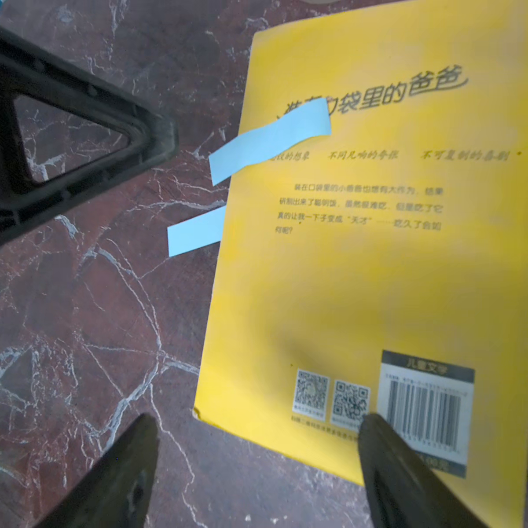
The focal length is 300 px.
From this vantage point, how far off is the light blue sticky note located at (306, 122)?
0.156 m
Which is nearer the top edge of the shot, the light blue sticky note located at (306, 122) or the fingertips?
the light blue sticky note located at (306, 122)
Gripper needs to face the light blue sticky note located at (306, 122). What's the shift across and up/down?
right 0.025 m, up 0.078 m
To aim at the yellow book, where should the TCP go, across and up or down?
right 0.053 m, up 0.020 m
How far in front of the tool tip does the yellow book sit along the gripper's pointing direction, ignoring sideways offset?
0.053 m
